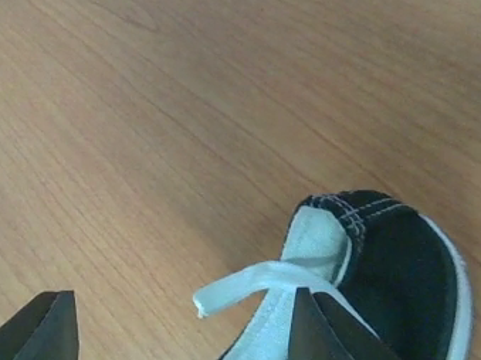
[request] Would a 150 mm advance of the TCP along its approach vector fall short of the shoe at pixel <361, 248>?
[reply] No
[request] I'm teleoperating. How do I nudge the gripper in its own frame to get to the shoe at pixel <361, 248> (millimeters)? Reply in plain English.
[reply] Using the gripper's own axes, the move from the fingertips to the shoe at pixel <361, 248> is 54 mm to the right, 37 mm down and 67 mm forward.
